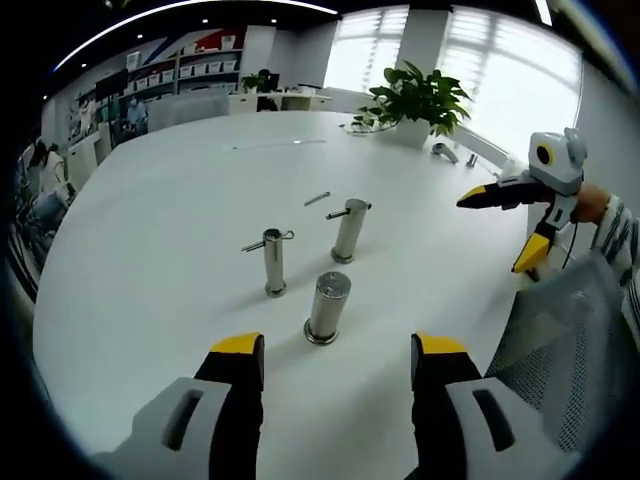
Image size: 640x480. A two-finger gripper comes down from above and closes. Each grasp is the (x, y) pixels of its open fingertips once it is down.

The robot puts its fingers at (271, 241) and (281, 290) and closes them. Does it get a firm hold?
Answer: Yes

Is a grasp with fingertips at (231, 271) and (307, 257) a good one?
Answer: Yes

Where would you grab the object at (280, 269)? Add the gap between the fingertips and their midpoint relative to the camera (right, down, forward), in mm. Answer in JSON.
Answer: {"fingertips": [[227, 288], [309, 246]], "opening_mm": 76, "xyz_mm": [-47, 16, 156]}

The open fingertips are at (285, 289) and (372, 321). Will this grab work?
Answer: Yes

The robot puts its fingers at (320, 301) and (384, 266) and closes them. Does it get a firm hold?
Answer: No

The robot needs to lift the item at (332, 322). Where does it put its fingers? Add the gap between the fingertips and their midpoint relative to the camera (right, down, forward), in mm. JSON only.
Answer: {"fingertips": [[296, 301], [356, 319]], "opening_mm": 42, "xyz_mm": [-5, 44, 136]}

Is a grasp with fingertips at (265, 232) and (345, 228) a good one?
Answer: No

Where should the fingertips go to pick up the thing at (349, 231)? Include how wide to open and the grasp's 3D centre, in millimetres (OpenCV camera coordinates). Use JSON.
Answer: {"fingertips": [[317, 218], [376, 250]], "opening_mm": 65, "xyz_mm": [12, -11, 197]}

